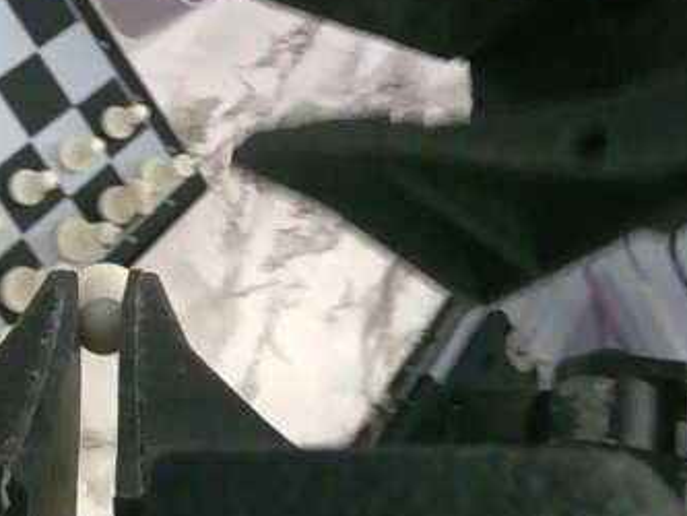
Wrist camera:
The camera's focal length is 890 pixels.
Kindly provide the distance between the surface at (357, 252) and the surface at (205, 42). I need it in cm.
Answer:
16.5 cm
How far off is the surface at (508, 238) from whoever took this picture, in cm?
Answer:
23.3 cm
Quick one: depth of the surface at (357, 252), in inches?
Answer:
22.6 in
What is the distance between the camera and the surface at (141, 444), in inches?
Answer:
3.1 in
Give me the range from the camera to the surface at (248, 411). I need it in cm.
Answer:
8.8 cm
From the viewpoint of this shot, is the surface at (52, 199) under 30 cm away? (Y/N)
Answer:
N
